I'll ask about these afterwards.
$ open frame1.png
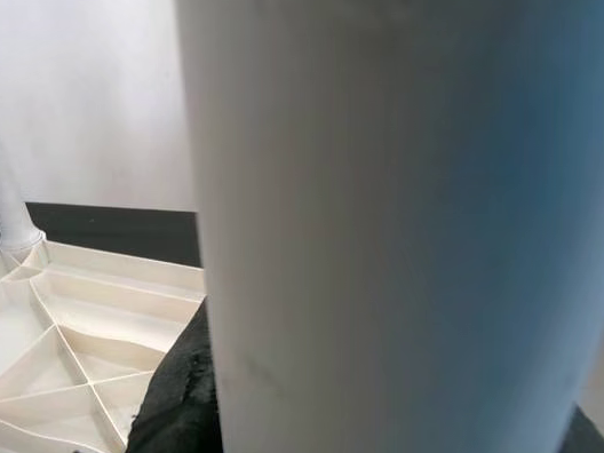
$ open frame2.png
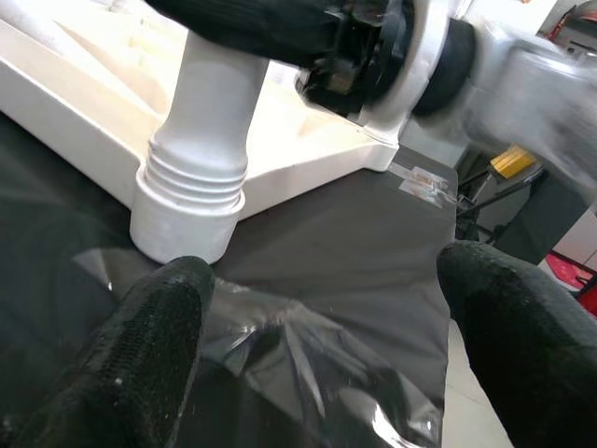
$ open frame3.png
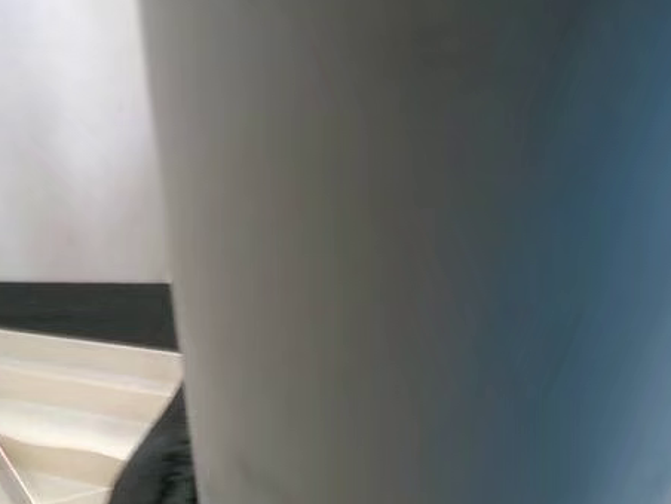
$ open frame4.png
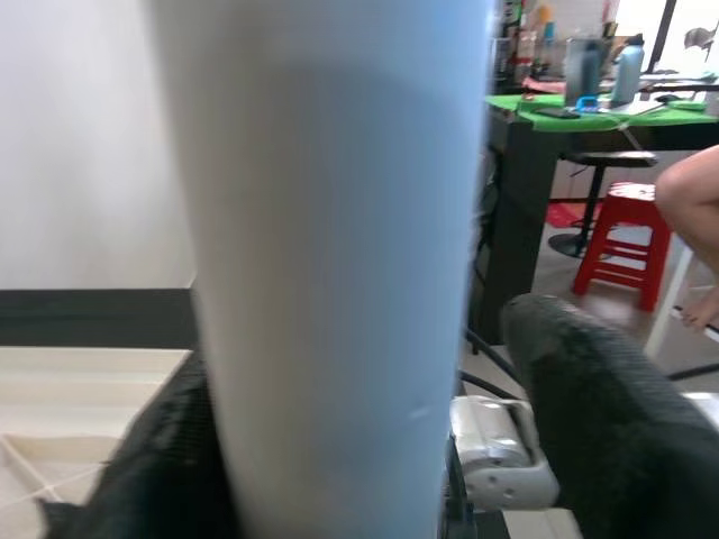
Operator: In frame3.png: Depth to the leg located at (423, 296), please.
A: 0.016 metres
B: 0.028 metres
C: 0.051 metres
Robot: C
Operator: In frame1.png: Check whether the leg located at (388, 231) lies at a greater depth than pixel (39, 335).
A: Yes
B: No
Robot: B
